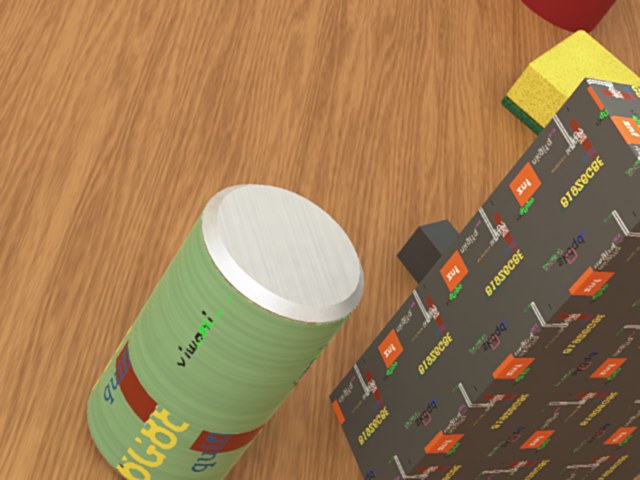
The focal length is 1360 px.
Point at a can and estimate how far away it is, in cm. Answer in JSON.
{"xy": [224, 335], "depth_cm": 48.1}
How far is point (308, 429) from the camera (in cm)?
61.0
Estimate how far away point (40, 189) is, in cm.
63.1
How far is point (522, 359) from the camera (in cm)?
53.3
